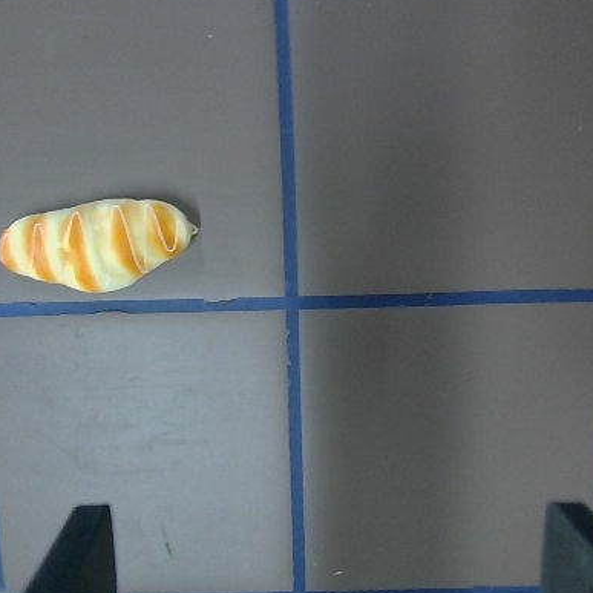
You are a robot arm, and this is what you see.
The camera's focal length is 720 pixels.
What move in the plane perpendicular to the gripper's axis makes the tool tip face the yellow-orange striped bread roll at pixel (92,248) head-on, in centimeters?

Left: 14.3 centimetres / up: 3.3 centimetres

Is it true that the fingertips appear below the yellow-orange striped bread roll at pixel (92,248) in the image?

Yes

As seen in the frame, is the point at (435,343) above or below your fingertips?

Above

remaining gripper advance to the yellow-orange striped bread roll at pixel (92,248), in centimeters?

About 33.1 centimetres

